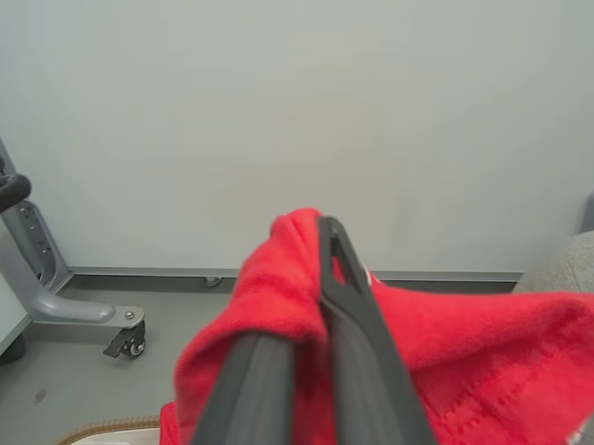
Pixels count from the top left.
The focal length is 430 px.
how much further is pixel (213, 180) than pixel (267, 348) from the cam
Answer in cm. 63.4 cm
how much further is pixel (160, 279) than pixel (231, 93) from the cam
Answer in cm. 32.4 cm
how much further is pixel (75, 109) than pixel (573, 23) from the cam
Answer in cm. 16.8 cm
